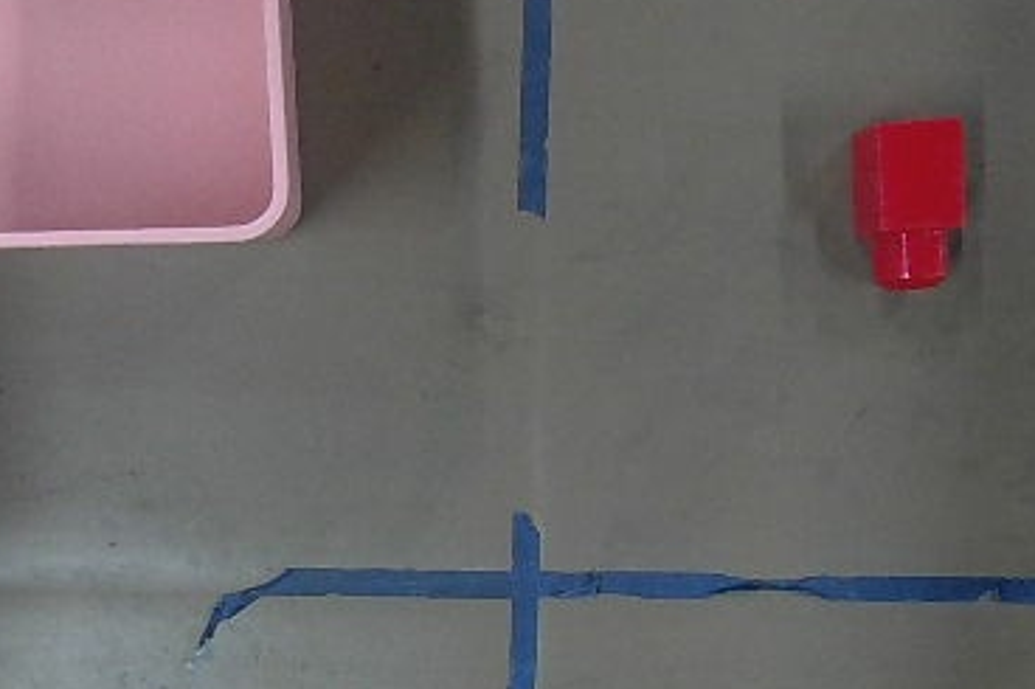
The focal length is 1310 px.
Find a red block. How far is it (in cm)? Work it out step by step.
Position in the image: (907, 198)
Edges: (906, 118), (914, 289)
Span in pixels = sqrt((914 - 906)**2 + (289 - 118)**2) = 171 px
Physical span ~ 5.8 cm
Depth = focal length * physical span / span in pixels = 1310 * 5.8 / 171 = 44.4 cm
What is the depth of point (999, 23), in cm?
47.6
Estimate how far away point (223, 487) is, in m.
0.467
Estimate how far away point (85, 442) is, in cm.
46.1
